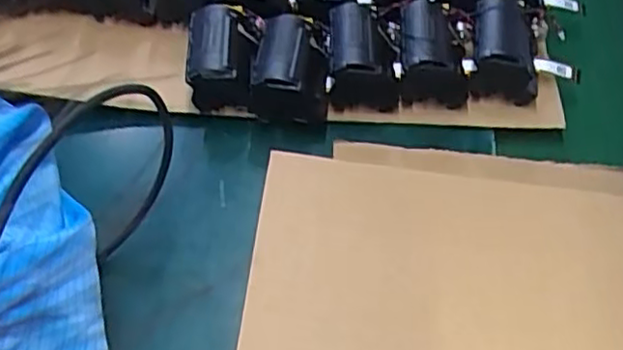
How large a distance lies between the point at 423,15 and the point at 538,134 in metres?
0.116

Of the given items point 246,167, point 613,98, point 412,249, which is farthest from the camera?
point 613,98

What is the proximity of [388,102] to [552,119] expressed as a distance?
11.2 centimetres

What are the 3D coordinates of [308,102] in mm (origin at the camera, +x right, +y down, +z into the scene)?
(-2, -48, 446)

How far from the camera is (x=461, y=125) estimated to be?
0.472 metres

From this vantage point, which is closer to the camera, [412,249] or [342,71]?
[412,249]

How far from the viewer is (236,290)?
38.5 cm

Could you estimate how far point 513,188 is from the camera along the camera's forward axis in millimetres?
372

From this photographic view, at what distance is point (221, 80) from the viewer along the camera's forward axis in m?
0.458

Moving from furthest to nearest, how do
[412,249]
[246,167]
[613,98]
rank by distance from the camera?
1. [613,98]
2. [246,167]
3. [412,249]

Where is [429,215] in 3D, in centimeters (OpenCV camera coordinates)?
(6.3, 2.1, 36.3)

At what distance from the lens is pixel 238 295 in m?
0.382

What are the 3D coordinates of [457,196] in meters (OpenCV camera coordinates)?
(0.079, 0.012, 0.367)

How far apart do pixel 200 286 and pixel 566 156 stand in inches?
10.07

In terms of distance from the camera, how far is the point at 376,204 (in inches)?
14.61

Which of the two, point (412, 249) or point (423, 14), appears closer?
point (412, 249)

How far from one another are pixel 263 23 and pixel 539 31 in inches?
7.63

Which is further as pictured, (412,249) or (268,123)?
(268,123)

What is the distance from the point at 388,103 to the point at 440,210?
138mm

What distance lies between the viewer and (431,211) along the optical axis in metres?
0.365

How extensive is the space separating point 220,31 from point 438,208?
0.700 feet

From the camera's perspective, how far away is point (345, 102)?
48.3 cm

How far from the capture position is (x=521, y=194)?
1.199ft
